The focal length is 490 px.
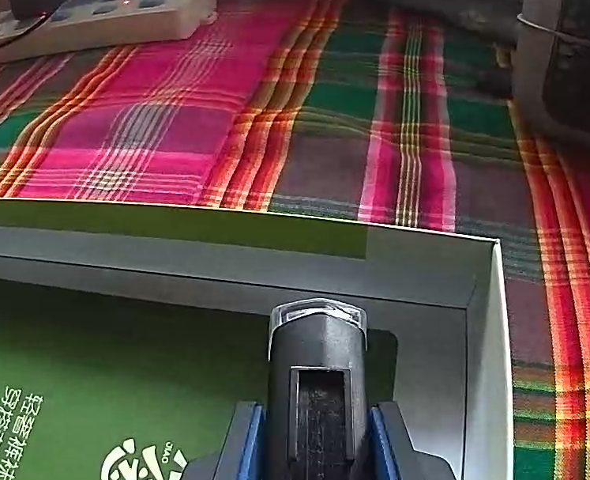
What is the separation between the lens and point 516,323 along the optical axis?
15.6 cm

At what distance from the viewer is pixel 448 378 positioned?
139 millimetres

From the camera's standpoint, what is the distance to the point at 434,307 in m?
0.15

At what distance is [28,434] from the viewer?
0.434 feet

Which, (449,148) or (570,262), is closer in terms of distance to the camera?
(570,262)

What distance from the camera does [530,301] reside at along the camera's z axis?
16.1 centimetres

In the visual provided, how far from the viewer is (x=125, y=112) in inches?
10.00

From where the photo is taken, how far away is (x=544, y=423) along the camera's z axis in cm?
13.0

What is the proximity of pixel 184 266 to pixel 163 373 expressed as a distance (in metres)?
0.04

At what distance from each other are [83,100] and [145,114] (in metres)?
0.06

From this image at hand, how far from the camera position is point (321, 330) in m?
0.12

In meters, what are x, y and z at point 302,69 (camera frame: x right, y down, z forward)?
(0.004, -0.103, 0.281)

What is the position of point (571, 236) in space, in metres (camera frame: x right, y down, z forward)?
(0.116, -0.004, 0.182)

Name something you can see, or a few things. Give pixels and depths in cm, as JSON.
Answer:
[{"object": "black block", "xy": [319, 437], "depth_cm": 10.3}]

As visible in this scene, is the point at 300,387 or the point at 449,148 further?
the point at 449,148

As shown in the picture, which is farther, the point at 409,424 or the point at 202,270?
the point at 202,270

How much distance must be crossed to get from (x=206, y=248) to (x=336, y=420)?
0.07m

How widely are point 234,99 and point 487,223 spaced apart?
148 millimetres
